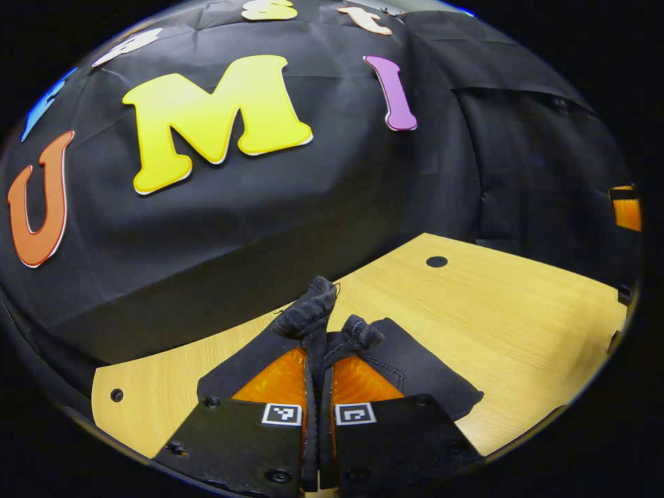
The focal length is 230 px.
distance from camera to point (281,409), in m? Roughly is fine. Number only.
0.05
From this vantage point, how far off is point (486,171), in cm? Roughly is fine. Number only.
66
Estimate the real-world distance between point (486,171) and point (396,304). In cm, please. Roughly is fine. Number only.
73
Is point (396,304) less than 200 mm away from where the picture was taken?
No.
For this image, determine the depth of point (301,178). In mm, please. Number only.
371
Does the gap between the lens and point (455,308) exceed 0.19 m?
Yes.
